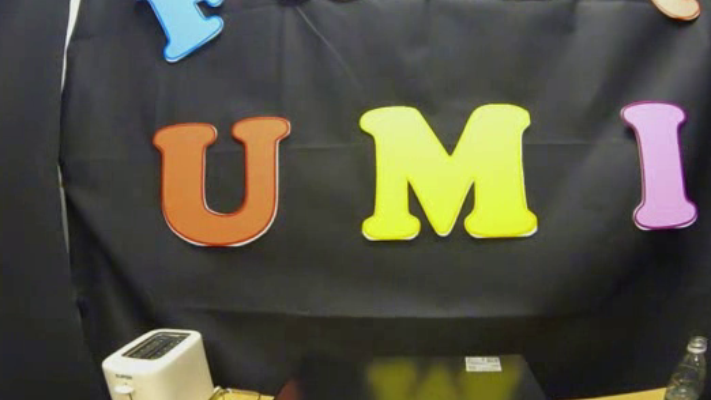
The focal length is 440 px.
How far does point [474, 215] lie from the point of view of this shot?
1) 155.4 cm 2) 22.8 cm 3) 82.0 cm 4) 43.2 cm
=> 3)
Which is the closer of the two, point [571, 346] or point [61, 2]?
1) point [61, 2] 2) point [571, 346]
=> 2)
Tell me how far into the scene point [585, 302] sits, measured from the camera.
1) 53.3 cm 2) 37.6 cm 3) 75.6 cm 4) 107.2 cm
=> 3)
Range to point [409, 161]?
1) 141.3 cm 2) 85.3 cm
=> 2)
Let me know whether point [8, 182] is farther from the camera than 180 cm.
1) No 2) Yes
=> 1)
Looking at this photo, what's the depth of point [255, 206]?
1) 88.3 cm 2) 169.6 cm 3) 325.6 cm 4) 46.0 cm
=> 1)
